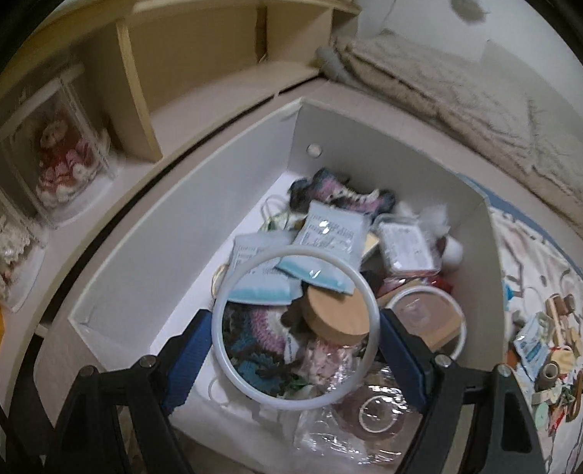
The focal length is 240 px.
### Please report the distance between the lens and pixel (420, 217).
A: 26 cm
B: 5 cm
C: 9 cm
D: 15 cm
A

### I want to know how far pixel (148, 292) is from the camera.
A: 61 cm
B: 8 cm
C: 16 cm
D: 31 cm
C

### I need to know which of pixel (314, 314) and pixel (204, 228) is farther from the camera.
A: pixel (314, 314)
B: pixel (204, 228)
B

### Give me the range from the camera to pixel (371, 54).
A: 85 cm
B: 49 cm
B

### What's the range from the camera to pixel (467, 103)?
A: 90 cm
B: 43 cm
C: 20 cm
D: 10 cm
B

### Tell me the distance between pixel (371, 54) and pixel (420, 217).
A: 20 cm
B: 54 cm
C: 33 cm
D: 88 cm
B

